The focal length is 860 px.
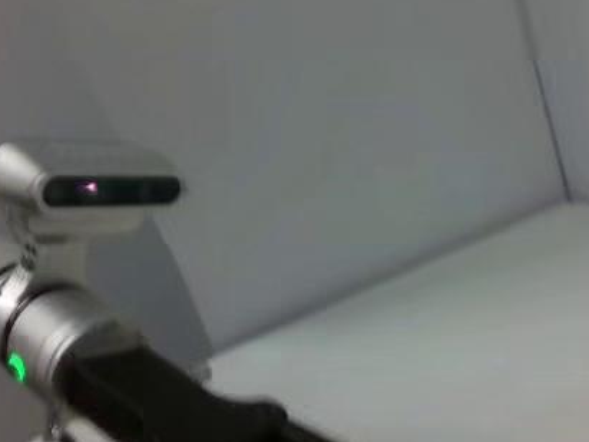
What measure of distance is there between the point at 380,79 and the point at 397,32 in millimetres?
46

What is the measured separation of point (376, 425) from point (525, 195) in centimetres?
34.4

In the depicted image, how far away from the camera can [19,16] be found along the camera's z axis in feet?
2.571

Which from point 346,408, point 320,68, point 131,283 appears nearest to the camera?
point 346,408

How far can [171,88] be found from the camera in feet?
2.567

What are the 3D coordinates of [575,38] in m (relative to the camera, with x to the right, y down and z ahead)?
(0.254, -0.165, 0.777)

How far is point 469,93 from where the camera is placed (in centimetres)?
83.3

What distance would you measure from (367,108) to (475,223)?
16.6 centimetres

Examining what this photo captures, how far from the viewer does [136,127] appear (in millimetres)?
787

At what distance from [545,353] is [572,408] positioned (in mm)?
77

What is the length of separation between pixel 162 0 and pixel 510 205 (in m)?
0.392

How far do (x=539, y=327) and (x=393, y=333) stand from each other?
0.135 meters

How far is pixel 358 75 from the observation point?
31.82 inches

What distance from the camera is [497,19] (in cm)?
81.9

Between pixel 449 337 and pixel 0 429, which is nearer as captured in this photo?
pixel 449 337

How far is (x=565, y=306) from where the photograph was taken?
2.264 ft

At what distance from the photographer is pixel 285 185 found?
82.2 centimetres

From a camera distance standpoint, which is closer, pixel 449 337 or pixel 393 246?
pixel 449 337

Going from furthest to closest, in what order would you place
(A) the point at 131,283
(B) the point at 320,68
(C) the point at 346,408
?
(A) the point at 131,283 > (B) the point at 320,68 > (C) the point at 346,408

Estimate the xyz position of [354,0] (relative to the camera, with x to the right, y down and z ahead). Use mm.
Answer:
(55, -200, 790)

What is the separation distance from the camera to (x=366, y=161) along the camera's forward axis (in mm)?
829

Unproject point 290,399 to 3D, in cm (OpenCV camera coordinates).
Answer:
(-0.3, 14.7, 71.5)

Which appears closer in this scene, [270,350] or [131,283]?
[270,350]
